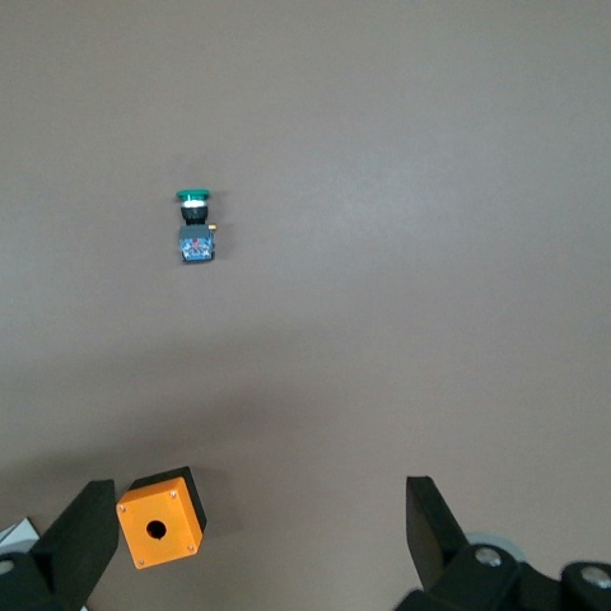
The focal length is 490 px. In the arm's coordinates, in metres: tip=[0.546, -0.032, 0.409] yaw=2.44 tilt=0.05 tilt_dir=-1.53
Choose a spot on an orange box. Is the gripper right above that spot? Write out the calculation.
Orange box: pixel (162, 518)
Spot straight below the gripper: (294, 331)
Error right in the image ≈ -0.146 m
Error up in the image ≈ -0.197 m
Image right, in the arm's axes = (cos(yaw), sin(yaw)) = (cos(2.44), sin(2.44)) = (-0.764, 0.645)
Image up, in the arm's axes = (-sin(yaw), cos(yaw)) = (-0.645, -0.764)
Move = error right * image right + error up * image up = -0.146 * (-0.764, 0.645) + (-0.197) * (-0.645, -0.764) = (0.239, 0.056) m
Target = tip + move = (0.546, -0.032) + (0.239, 0.056) = (0.785, 0.024) m
Distance to move = sqrt(0.239^2 + 0.056^2) = 0.245 m
Lined up (within 0.02 m)? 0.245 >= 0.02, so no
